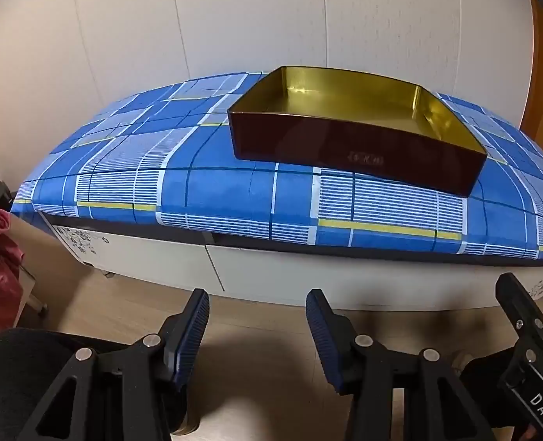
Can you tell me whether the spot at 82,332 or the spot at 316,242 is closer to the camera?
Going with the spot at 316,242.
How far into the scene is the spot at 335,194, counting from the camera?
Roughly 8.8 inches.
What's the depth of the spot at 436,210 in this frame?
The camera is 8.1 inches from the spot at 436,210.
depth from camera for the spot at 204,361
The camera is 18.6 inches from the spot at 204,361.
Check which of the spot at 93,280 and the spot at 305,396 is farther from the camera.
Looks like the spot at 93,280.
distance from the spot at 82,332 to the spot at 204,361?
It comes to 13.7 inches.
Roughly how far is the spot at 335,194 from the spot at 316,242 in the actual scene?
Estimated: 2.0 inches.
